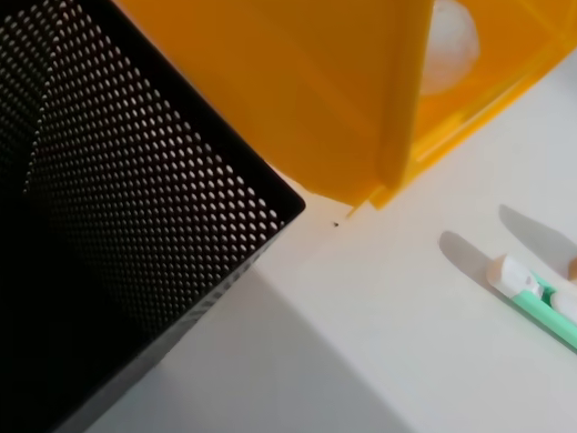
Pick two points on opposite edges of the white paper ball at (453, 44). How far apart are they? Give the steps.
Real size ≈ 3.6 cm
Endpoints: (447, 90), (460, 4)
Size in the image = √((460 - 447)² + (90 - 4)²) = 87 px
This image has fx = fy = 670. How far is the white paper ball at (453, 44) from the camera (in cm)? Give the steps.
Depth = focal length × real size / size in the image = 670 × 3.6 / 87 = 27.7 cm
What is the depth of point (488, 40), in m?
0.303
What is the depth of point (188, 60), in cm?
27.6
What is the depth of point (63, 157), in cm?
18.9
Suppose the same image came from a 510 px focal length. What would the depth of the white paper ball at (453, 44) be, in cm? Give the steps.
Depth = focal length × real size / size in the image = 510 × 3.6 / 87 = 21.1 cm
